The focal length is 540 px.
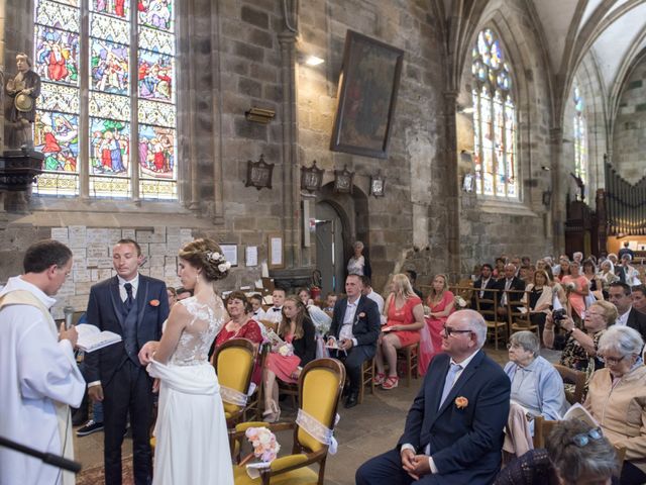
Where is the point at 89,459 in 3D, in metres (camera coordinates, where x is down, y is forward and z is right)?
(1.72, 4.25, -1.85)

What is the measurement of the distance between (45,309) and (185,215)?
18.8 feet

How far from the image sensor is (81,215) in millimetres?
6984

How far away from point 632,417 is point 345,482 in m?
1.91

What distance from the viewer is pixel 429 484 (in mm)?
2734

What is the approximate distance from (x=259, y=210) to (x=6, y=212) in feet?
12.0

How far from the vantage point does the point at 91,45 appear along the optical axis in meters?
7.39

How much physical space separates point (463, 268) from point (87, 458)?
33.2 ft

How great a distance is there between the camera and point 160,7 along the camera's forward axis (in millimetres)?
8180

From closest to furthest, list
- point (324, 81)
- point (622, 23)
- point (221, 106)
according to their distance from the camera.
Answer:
point (221, 106) < point (324, 81) < point (622, 23)

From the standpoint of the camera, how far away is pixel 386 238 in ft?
37.0

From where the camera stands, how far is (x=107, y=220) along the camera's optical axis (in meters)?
7.15

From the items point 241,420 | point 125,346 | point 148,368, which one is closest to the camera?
point 148,368

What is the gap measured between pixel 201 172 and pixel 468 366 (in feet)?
20.3

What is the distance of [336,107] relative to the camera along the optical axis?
10102 mm

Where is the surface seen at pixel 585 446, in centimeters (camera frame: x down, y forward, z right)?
(72, 190, 93)

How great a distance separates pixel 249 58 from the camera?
8648 millimetres

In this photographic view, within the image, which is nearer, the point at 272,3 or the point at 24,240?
the point at 24,240

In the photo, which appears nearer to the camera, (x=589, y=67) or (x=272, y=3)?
(x=272, y=3)

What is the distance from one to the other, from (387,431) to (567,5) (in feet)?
47.8

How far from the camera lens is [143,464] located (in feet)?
11.2

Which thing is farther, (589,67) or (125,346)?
(589,67)

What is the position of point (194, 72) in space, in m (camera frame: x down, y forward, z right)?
(-2.62, 8.25, -1.98)
